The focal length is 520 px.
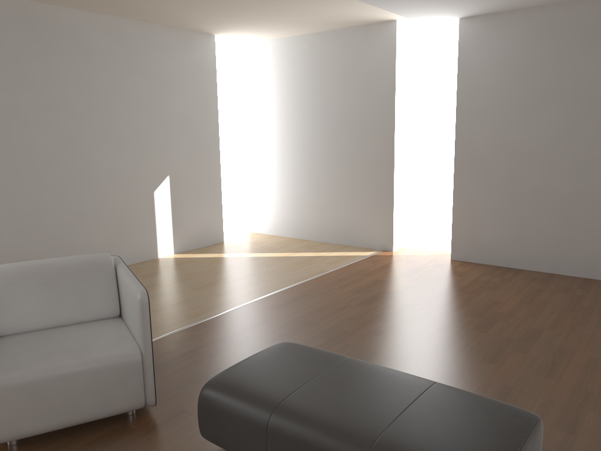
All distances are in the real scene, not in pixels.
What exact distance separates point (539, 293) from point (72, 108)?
463cm

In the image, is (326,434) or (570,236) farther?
(570,236)

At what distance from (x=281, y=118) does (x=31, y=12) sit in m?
3.11

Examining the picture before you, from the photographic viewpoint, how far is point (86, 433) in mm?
2493

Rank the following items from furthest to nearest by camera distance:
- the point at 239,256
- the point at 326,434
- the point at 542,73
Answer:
the point at 239,256 > the point at 542,73 > the point at 326,434

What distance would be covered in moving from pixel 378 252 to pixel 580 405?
3.53 metres

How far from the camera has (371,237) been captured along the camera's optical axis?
628 cm

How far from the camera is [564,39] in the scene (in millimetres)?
4738

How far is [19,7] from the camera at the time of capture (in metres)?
4.56

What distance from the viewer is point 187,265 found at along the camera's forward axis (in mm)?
5633

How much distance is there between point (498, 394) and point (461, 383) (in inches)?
8.1

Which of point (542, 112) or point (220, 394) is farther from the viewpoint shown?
point (542, 112)

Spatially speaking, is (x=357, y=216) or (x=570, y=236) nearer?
(x=570, y=236)

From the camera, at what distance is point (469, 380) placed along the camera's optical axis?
2.95 metres

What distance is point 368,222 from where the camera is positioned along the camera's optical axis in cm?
627

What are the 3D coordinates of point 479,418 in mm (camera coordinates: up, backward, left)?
(-716, -1927, -664)

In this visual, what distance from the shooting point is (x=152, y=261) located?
587 centimetres

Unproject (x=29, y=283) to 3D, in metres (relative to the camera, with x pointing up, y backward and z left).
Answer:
(-0.31, -2.82, 1.47)

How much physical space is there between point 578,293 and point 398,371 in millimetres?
2893

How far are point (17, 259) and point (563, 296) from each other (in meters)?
4.83

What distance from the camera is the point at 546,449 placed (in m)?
2.31

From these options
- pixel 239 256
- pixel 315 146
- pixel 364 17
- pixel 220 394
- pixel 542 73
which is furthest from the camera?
pixel 315 146

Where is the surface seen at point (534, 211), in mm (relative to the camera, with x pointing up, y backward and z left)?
(136, -5115, -2298)
